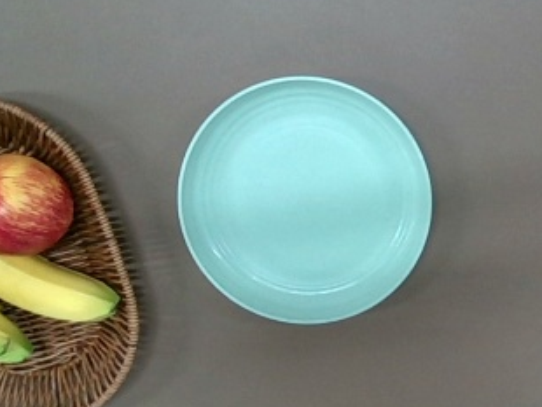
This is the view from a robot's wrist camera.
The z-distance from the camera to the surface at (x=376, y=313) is 56.9 cm.
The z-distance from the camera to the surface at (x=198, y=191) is 55.1 cm.
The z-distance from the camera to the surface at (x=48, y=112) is 57.0 cm.
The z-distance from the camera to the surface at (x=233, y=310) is 58.7 cm.
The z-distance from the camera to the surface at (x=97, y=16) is 54.7 cm.
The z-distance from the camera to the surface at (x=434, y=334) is 56.7 cm.
